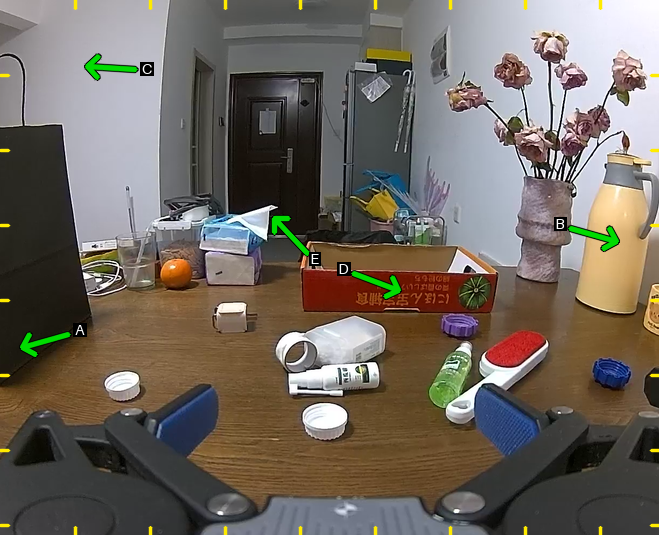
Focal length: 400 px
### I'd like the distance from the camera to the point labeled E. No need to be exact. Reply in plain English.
The point labeled E sits 5.13m from the camera.

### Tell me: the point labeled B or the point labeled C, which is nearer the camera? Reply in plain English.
Of the point labeled B and the point labeled C, the lower depth value goes to the point labeled B.

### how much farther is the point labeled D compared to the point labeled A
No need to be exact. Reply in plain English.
The depth gap between the point labeled A and the farther point labeled D is 0.22m.

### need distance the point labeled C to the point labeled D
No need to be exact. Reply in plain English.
In the real scene, the point labeled C and the point labeled D are separated by 3.24m, point to point.

